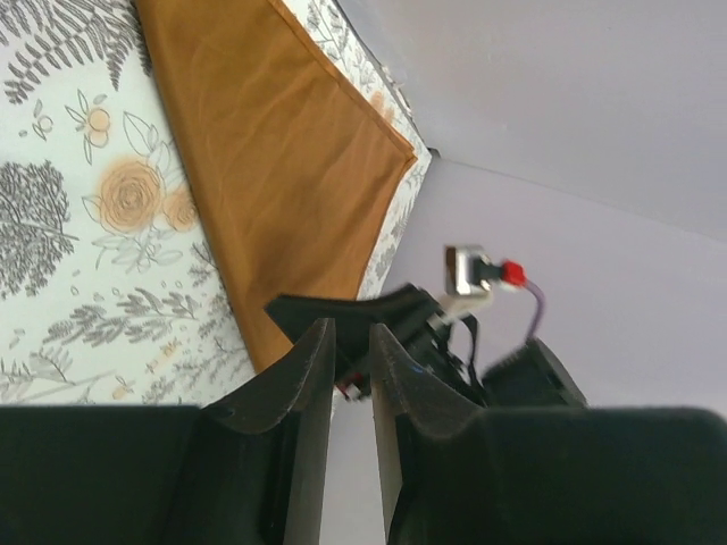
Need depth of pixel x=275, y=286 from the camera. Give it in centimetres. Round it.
The camera is 40 cm from pixel x=275, y=286.
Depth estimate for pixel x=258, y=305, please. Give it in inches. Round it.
15 in from the camera.
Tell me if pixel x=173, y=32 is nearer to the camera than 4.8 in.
Nope.
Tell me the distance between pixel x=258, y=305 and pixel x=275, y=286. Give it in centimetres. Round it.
It's about 3 cm.
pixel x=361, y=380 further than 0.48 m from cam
Nope.
